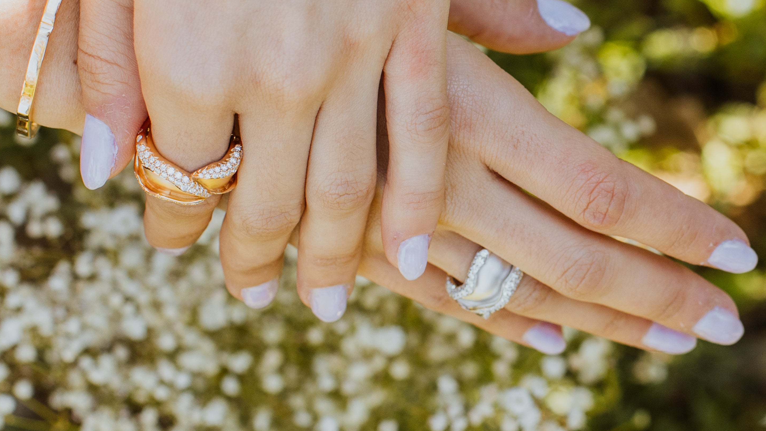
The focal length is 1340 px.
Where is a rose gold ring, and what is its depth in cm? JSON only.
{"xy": [181, 178], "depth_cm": 32.0}
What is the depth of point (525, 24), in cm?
36.3
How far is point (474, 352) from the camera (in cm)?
38.6
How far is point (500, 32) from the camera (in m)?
0.362
